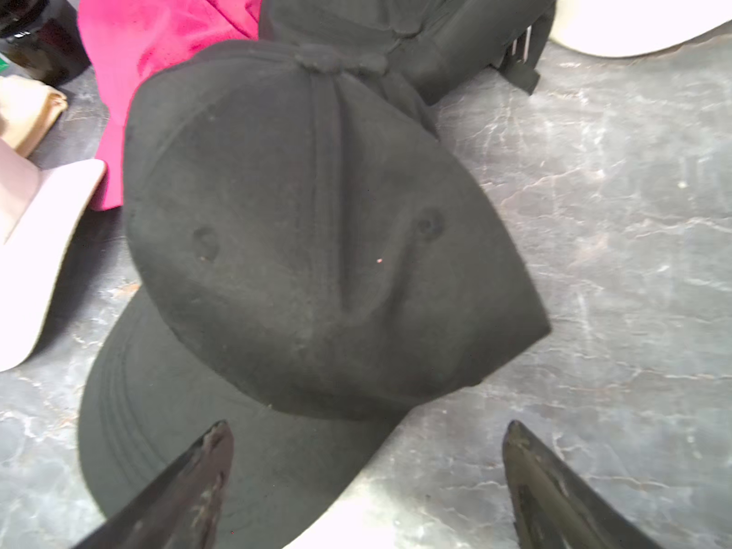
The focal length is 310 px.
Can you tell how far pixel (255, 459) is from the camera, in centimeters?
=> Around 15.8cm.
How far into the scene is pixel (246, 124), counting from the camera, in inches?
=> Around 4.2in.
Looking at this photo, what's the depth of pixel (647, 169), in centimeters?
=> Around 17.6cm.
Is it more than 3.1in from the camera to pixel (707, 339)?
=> Yep.
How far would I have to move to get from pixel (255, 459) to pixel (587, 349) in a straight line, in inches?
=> Around 6.8in.
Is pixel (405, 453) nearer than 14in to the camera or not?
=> Yep.
